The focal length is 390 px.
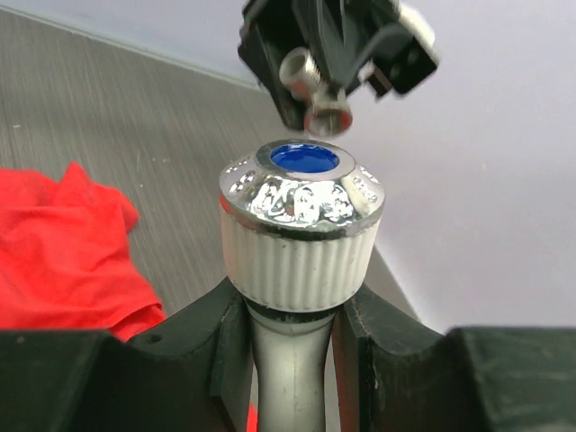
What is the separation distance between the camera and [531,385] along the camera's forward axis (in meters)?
0.03

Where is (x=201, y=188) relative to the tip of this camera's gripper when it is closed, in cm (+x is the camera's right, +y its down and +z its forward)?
(-12.1, -5.8, 39.1)

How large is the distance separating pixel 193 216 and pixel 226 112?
27.9 centimetres

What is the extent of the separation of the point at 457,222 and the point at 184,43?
62.3 cm

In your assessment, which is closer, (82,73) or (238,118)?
(82,73)

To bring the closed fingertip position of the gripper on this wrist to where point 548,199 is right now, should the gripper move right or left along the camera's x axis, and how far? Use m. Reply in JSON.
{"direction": "right", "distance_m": 0.373}

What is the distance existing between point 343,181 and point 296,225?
0.051 feet

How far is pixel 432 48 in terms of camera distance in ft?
0.99

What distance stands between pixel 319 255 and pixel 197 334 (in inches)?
1.17

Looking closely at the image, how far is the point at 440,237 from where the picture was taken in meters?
0.65

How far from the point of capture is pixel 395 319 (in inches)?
3.42

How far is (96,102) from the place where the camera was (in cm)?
52.8

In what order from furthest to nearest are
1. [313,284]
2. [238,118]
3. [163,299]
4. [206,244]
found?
1. [238,118]
2. [206,244]
3. [163,299]
4. [313,284]

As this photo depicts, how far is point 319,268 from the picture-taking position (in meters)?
0.09

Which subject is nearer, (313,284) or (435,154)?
(313,284)

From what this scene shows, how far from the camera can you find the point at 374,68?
0.32 metres

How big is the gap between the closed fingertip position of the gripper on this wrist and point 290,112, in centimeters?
9.5

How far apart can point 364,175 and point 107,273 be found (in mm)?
326

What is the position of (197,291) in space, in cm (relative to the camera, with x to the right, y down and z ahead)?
(-9.9, 8.3, 43.1)

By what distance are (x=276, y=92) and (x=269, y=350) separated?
0.487ft

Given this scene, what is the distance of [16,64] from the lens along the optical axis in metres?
0.48

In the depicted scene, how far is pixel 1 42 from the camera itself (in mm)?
494

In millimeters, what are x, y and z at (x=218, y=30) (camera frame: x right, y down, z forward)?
(-141, -377, 794)

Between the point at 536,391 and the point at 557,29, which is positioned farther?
the point at 557,29

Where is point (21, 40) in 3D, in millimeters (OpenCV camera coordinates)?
(-348, -229, 517)

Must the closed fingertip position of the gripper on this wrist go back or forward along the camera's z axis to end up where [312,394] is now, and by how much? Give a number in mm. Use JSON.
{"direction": "back", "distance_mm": 43}

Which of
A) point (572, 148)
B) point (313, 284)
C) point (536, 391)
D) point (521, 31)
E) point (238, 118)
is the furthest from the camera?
point (238, 118)
